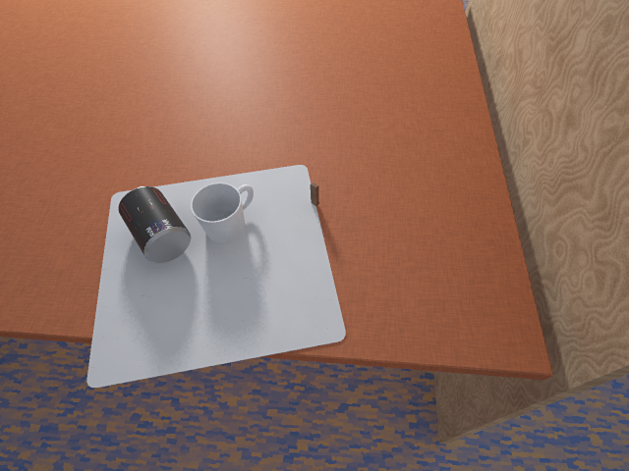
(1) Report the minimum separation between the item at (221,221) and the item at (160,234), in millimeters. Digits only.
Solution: 20
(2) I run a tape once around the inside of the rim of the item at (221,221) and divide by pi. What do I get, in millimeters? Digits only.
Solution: 74
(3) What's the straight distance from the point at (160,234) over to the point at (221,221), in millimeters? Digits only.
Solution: 89
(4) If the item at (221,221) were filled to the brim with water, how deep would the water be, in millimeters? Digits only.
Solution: 66
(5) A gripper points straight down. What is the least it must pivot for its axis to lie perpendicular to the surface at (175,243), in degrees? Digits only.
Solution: 90
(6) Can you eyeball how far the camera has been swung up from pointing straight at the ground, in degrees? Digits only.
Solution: 33
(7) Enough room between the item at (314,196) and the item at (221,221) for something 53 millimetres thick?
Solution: yes
